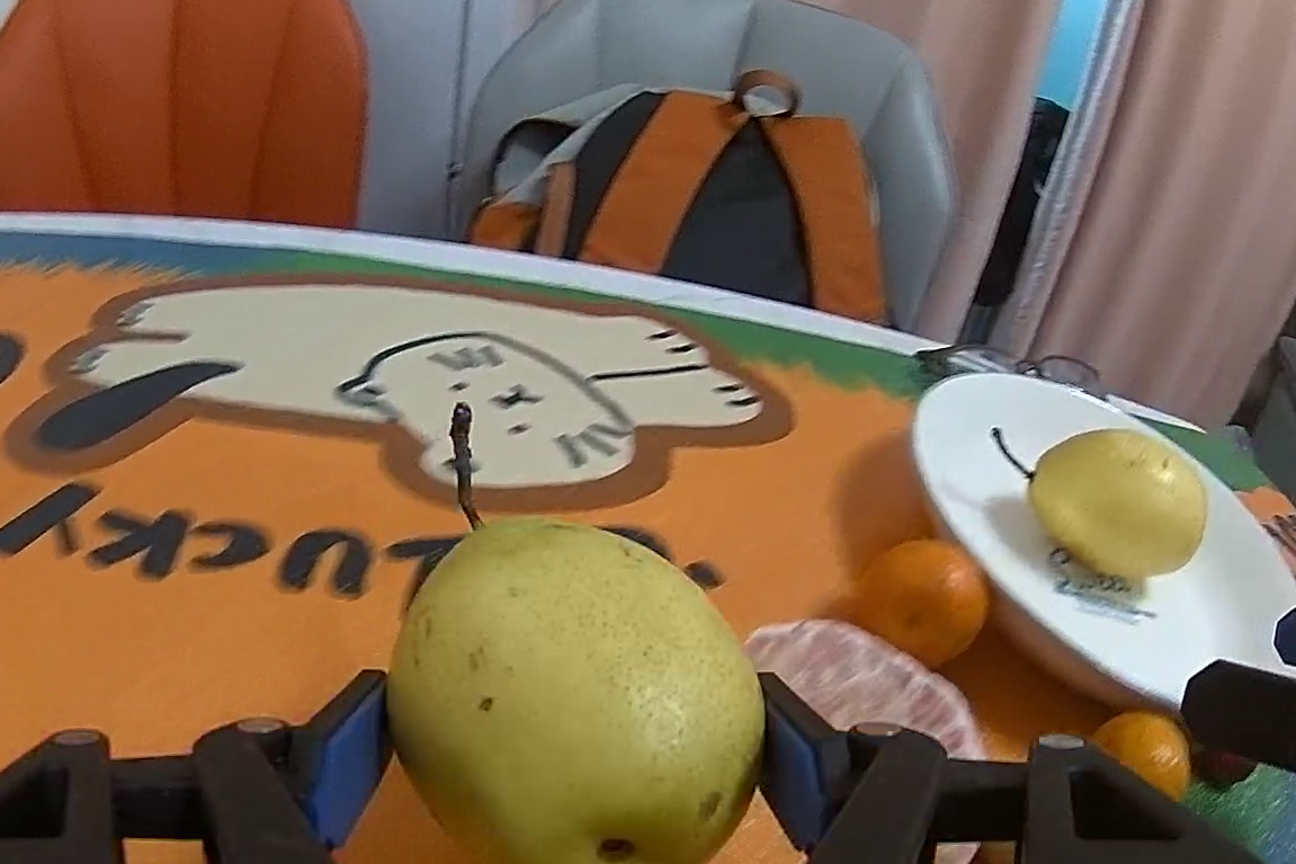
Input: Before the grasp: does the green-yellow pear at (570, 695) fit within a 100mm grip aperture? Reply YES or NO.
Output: YES
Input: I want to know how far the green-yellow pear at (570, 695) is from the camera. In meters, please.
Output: 0.115m.
